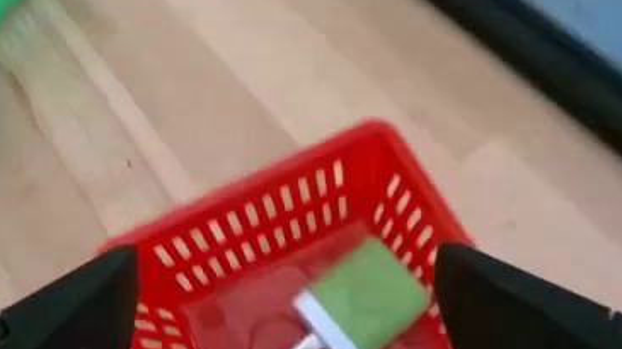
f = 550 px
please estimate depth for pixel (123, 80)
276 millimetres
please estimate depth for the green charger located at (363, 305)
195 millimetres
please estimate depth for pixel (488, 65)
272 millimetres
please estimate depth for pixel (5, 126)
266 millimetres
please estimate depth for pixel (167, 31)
287 millimetres
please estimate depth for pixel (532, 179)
248 millimetres
